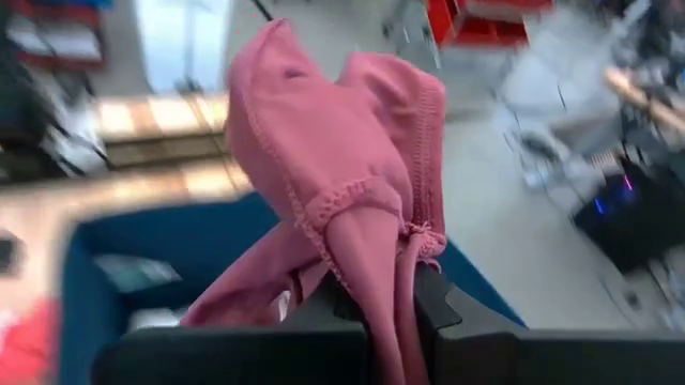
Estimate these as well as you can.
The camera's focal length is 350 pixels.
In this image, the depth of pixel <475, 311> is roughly 6 centimeters.
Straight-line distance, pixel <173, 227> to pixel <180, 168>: 37 centimeters.
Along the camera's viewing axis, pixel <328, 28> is 296 centimeters out.
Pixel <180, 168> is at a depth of 59 centimeters.
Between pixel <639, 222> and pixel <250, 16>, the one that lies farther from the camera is pixel <250, 16>.
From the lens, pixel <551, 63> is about 352 centimeters away.
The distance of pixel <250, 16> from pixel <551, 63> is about 297 centimeters.
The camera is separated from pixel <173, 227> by 26 centimeters.
